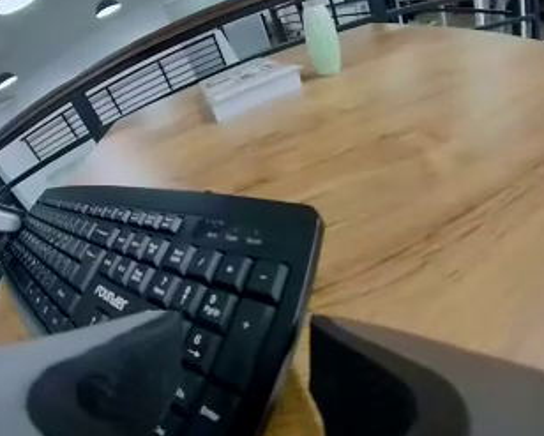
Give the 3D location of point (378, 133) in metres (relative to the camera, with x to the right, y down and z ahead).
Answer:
(0.111, -0.085, 0.257)

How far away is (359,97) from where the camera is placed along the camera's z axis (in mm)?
335

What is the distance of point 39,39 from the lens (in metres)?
3.426

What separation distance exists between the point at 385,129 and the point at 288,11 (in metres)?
6.222

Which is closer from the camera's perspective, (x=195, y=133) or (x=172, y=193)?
(x=172, y=193)

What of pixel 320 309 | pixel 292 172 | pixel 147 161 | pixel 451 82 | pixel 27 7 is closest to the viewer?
pixel 320 309

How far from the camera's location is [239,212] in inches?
5.94

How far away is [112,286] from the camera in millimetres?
157

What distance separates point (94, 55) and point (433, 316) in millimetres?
6687

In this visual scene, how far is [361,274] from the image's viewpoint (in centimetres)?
15.5

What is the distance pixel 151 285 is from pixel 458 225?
0.192 meters

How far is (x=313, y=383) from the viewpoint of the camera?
0.300ft

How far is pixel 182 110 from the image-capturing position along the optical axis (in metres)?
0.573

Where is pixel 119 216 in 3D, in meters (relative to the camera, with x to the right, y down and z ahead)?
(-0.125, 0.001, 0.198)

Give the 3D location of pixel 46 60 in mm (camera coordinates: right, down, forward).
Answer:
(-4695, -3210, 3850)

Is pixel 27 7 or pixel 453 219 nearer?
pixel 453 219

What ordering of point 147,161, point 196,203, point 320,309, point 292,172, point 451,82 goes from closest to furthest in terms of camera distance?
point 320,309 → point 196,203 → point 292,172 → point 451,82 → point 147,161

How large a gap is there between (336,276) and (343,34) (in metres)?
0.907

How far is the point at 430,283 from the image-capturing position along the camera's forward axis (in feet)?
0.451

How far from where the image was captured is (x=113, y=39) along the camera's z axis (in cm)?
427.5

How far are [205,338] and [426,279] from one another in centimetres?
11.9

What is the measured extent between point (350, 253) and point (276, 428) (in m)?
0.106

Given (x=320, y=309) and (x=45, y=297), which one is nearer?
(x=320, y=309)
